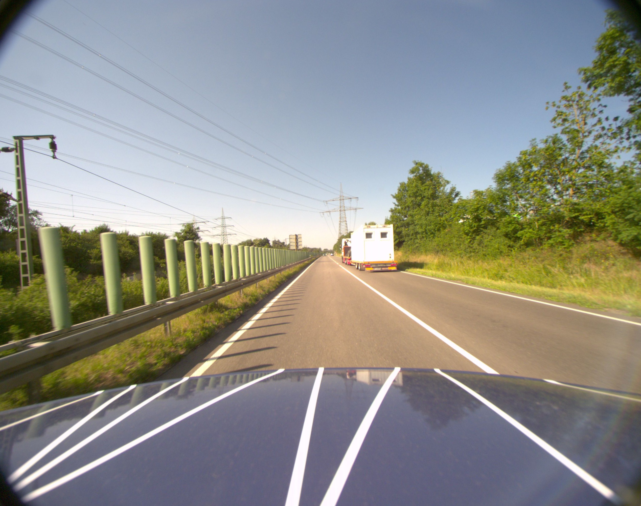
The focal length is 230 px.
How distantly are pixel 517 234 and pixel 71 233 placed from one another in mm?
55435

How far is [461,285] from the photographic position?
10.5 metres

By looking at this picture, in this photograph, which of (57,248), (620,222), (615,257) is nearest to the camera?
(615,257)

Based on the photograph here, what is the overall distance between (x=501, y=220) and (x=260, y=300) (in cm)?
1705

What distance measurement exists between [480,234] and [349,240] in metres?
17.1

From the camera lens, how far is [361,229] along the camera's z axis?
17.2 metres

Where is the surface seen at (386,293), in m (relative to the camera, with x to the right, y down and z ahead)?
(2.62, 1.51, 9.07)

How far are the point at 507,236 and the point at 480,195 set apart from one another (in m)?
4.04

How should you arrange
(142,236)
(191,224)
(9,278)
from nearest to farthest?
(9,278) → (142,236) → (191,224)

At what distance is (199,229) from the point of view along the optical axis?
200ft

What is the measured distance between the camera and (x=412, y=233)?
1051 inches

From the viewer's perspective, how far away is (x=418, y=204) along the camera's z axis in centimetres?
2862

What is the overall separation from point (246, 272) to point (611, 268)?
1389 cm

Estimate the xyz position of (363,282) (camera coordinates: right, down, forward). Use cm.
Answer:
(234, 148, 1250)

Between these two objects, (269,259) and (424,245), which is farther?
(424,245)

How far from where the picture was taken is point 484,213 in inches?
589

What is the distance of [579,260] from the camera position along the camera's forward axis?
31.1 feet

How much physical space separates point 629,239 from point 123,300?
16.1 metres

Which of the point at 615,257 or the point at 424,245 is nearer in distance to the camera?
the point at 615,257

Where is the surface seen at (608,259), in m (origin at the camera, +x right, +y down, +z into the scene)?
(11.01, 0.15, 8.64)

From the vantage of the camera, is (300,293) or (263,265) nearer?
(300,293)

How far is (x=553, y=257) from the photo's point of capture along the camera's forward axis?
1048 centimetres

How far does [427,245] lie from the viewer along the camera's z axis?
22.8 m
